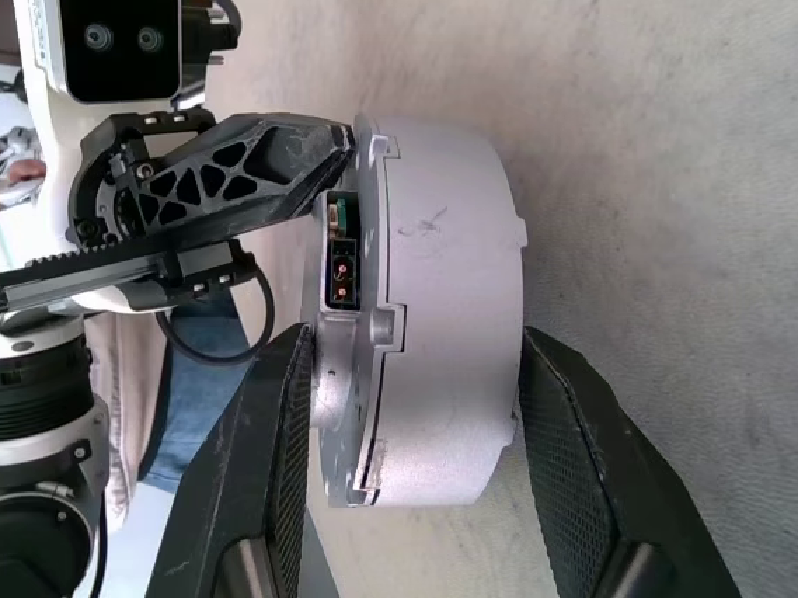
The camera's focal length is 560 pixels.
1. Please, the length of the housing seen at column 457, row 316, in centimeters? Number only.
6.6
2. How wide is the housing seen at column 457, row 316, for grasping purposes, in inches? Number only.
1.4
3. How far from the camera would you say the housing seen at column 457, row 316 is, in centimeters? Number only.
8.4
